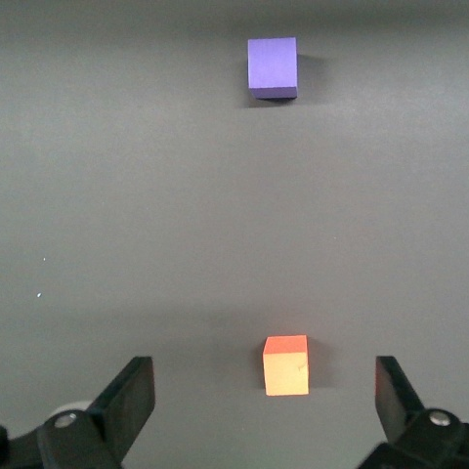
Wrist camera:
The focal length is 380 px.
<question>On the screen, to get to the purple block located at 273,66, which vertical direction does the orange block located at 286,366 need to take?</question>
<answer>up</answer>
<question>Compared with 8 centimetres, is the orange block located at 286,366 narrower?</question>
<answer>yes</answer>
<question>is a 5 centimetres opening between the fingers too small for the purple block located at 273,66?</question>
<answer>yes</answer>
